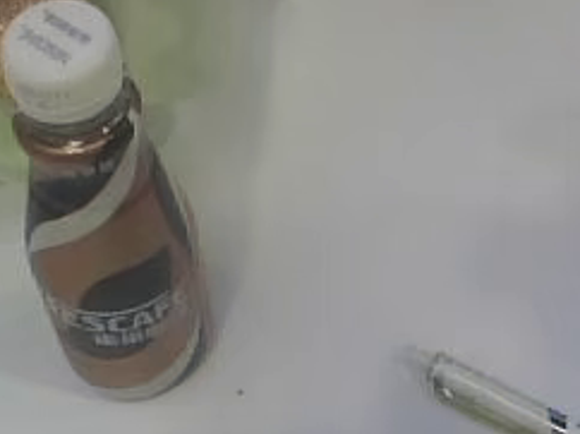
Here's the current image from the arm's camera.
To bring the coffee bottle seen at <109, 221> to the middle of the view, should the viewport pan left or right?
Left
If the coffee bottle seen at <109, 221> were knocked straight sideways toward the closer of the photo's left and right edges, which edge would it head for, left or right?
Left
